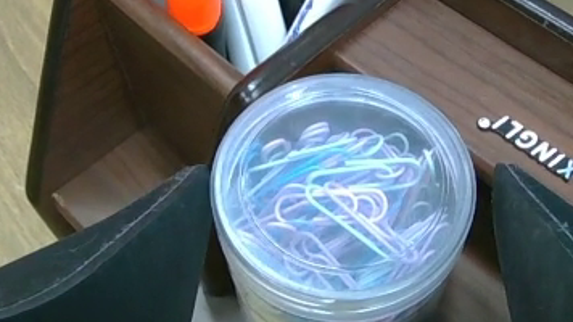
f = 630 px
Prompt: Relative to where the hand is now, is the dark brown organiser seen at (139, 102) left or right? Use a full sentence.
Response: In the photo, the dark brown organiser is found to the left of the gripper.

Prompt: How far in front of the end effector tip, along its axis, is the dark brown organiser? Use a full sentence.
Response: For the fingertips to be even with the dark brown organiser, the arm must advance 7.3 cm.

